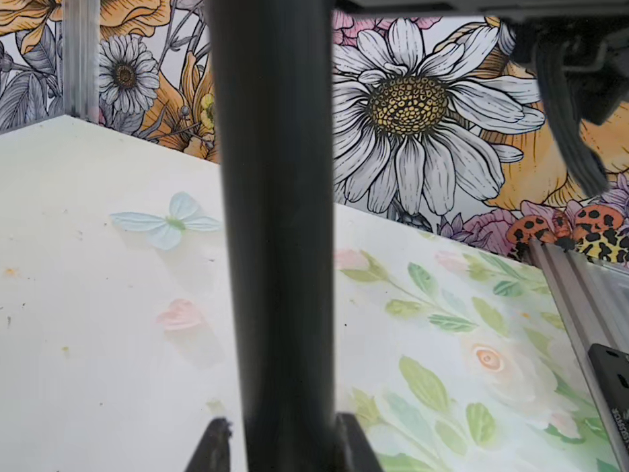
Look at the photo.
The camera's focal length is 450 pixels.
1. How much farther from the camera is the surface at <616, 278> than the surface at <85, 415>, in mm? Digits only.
307
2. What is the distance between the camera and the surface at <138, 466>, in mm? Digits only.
272
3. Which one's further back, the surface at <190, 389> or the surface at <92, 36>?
surface at <92, 36>
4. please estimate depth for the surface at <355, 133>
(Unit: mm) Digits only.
644
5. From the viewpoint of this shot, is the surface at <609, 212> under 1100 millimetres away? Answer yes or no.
yes
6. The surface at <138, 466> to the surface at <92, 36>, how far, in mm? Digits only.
639
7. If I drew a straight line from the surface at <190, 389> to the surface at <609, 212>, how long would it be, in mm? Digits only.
563
